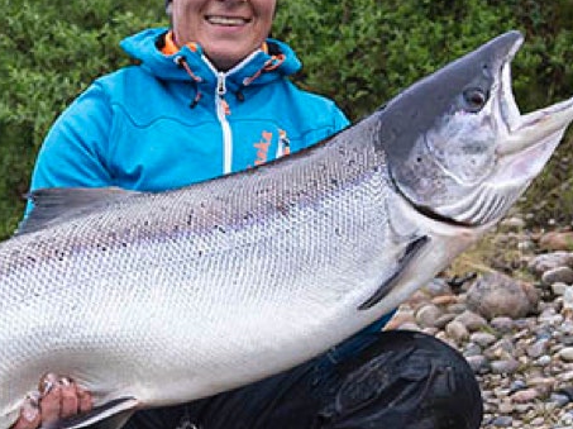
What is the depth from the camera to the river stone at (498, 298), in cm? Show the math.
Edges: (465, 295), (538, 295)
Physical span parallel to the image plane ≈ 39.0 cm
Span in the image = 538 - 465 = 73 px
Focal length ≈ 1110 px
Depth = focal length × physical span / span in the image = 1110 × 39.0 / 73 = 593.0 cm
